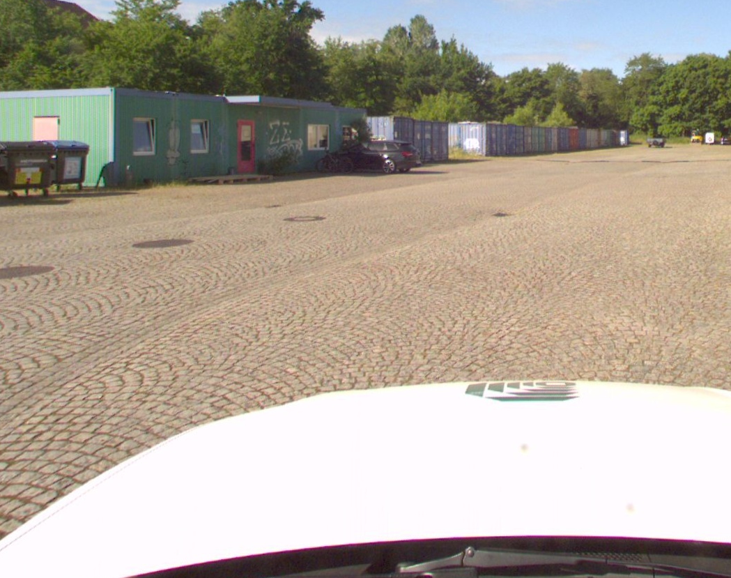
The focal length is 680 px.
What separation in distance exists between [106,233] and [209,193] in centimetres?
807

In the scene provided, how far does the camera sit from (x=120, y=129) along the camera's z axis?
22.1m

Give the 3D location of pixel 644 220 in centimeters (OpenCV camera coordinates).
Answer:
(496, -108, 1145)

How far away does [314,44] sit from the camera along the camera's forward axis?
213ft

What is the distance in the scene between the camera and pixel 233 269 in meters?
9.09

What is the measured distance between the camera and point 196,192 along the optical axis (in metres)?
21.9

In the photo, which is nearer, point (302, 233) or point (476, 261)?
point (476, 261)

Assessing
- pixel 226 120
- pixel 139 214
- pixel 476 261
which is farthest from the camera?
pixel 226 120

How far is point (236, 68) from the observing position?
5486 centimetres

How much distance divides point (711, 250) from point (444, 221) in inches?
231

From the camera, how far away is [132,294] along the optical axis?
7827 mm

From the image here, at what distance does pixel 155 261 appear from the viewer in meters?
9.65

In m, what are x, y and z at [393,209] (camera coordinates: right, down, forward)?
(0.65, -1.70, 15.11)

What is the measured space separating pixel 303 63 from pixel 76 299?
194 ft

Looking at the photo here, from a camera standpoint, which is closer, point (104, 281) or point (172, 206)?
point (104, 281)

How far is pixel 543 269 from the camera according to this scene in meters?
7.63

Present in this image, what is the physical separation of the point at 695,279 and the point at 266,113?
935 inches

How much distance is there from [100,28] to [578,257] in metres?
80.0

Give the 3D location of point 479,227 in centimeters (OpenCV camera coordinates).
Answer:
(207, -105, 1227)

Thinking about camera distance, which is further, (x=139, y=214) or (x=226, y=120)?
(x=226, y=120)

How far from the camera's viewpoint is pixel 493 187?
21.3m

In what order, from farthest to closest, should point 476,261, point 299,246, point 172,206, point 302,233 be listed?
1. point 172,206
2. point 302,233
3. point 299,246
4. point 476,261

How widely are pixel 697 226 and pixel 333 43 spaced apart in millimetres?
67746
